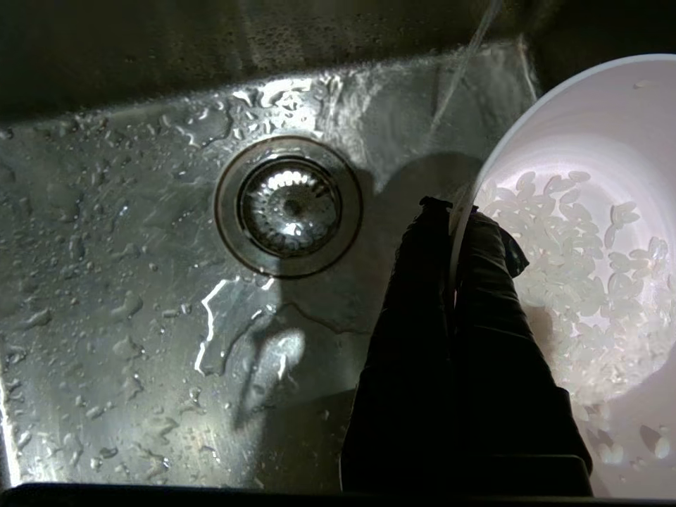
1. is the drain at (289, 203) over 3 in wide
yes
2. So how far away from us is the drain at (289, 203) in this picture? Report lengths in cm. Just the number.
38
